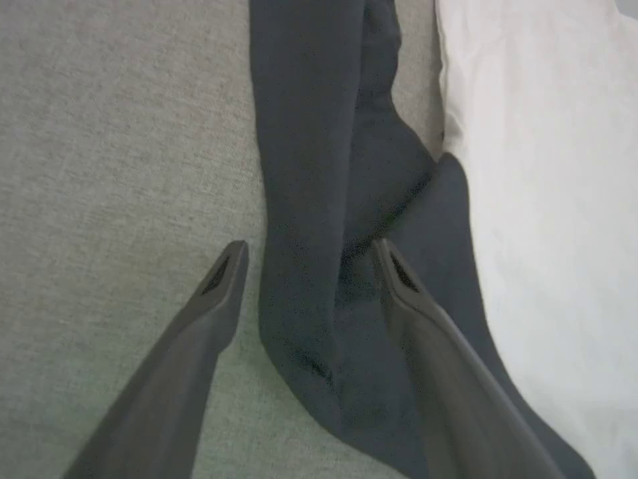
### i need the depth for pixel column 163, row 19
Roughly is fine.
13 cm

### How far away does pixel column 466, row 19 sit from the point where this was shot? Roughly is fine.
20 cm

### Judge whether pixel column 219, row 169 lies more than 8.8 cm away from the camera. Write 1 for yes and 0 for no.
1

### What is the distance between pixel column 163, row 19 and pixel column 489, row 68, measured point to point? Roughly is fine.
19 cm

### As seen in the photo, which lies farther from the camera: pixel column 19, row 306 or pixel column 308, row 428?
Pixel column 308, row 428

